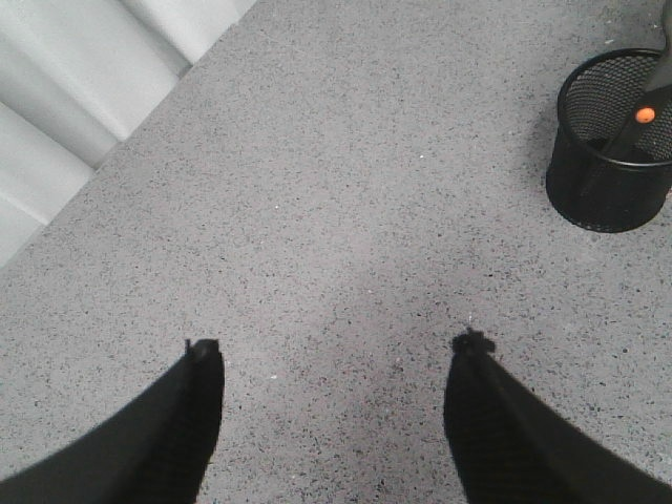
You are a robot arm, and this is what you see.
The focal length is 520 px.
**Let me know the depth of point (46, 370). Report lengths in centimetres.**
43.3

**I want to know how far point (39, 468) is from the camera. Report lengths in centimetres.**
6.6

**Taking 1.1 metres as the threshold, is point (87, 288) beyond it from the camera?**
no

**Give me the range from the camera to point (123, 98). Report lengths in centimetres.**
50.0

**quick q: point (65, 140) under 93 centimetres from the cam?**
yes

